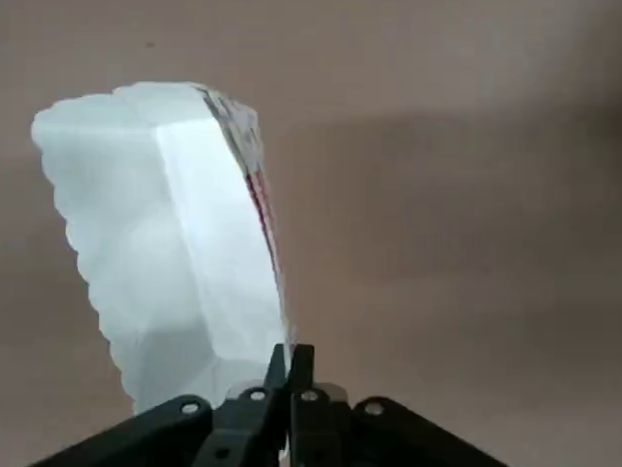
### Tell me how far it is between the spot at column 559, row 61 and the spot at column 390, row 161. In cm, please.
14.6 centimetres

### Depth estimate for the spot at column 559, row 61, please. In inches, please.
11.5 inches

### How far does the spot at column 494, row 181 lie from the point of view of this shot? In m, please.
0.314 metres

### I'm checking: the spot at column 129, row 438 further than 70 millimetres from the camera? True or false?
True

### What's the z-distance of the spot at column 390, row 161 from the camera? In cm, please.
30.8 centimetres

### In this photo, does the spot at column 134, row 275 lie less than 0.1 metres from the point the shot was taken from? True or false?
False

